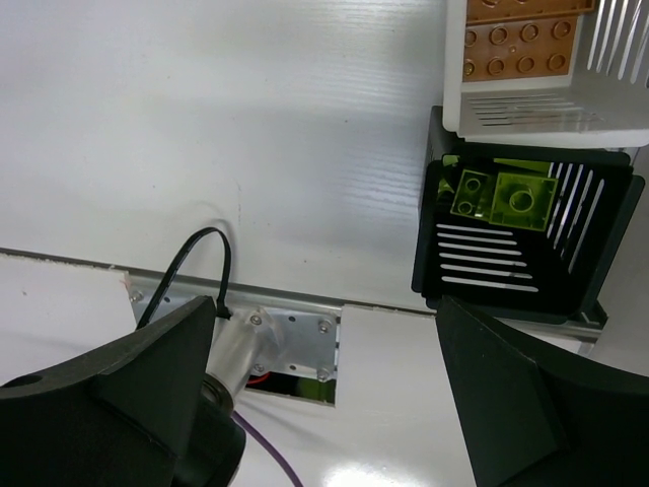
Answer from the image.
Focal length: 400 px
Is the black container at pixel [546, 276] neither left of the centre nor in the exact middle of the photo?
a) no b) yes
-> b
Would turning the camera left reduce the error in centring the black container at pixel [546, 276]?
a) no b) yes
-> a
